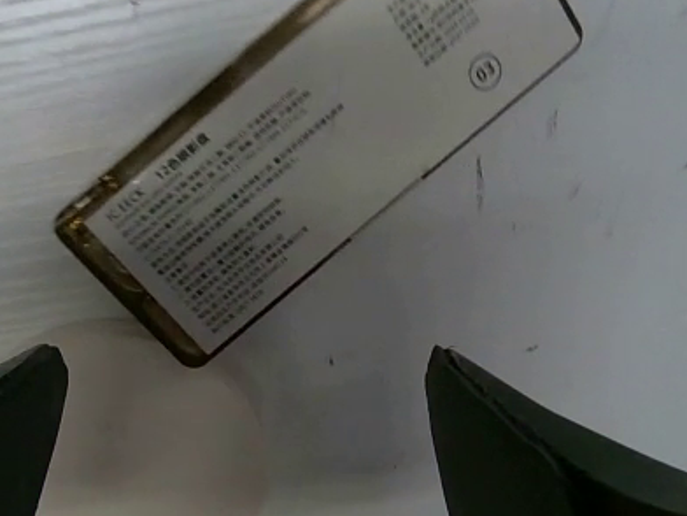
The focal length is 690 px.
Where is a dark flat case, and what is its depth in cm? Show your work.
Position in the image: (318, 200)
Endpoints: (260, 37), (399, 198)
Size in the image = sqrt((399 - 260)^2 + (198 - 37)^2) = 213 px
Real size ≈ 5.1 cm
Distance from the camera = focal length * real size / size in the image = 690 * 5.1 / 213 = 16.5 cm
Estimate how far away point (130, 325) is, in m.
0.183
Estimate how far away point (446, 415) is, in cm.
13.8
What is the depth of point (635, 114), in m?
0.187
